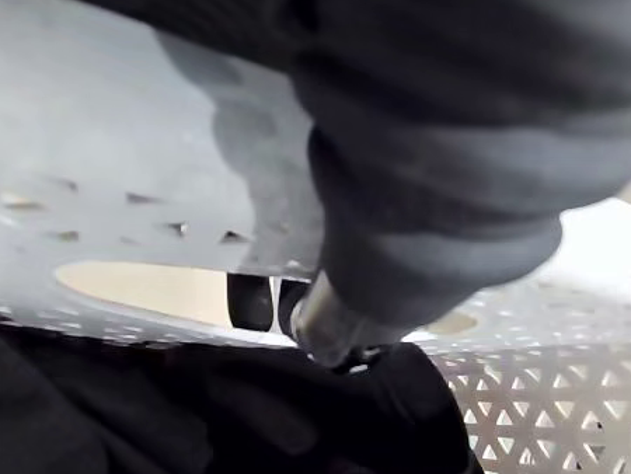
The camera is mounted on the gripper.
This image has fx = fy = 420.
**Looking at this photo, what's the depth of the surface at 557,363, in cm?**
22 cm

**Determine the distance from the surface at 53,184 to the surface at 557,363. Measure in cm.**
24 cm

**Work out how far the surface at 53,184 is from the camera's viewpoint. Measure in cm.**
6 cm

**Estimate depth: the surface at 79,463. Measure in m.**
0.12 m

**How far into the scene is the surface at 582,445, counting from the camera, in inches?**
8 in

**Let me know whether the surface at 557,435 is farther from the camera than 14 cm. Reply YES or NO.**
YES

